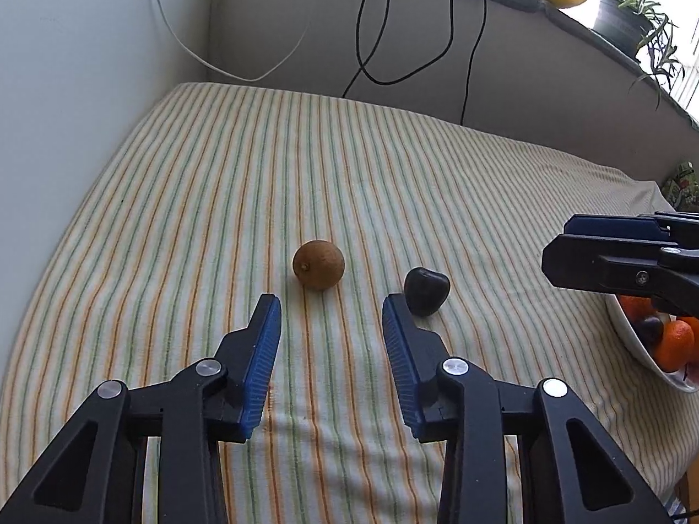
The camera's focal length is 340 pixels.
Q1. If the image were mirrored left-to-right, which side would the dark fruit seen at (426, 283) be on relative to the brown fruit seen at (318, 265), left or right?
A1. Left

Q2. With the origin at the brown fruit seen at (318, 265) and x increasing to the right in the image, is the dark fruit seen at (426, 283)'s x coordinate positive or negative?
A2. Positive

